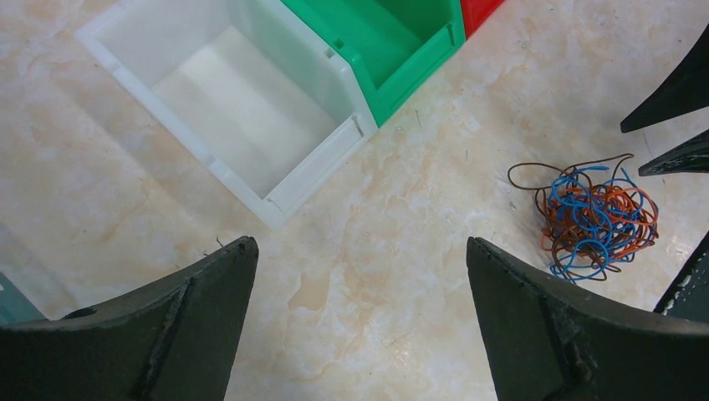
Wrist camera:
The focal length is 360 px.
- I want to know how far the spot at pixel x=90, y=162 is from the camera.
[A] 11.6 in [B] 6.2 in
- A
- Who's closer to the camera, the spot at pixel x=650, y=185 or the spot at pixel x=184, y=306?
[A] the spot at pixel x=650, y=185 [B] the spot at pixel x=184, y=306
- B
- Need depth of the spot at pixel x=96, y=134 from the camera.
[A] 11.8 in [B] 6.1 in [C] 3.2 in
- A
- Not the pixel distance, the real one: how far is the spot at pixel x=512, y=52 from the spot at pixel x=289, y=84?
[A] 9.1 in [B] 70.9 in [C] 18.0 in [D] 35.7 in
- A
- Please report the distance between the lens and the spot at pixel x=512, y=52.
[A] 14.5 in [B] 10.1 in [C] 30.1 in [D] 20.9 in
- A
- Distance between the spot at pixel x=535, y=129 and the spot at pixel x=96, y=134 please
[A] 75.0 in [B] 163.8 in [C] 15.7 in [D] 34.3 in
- C
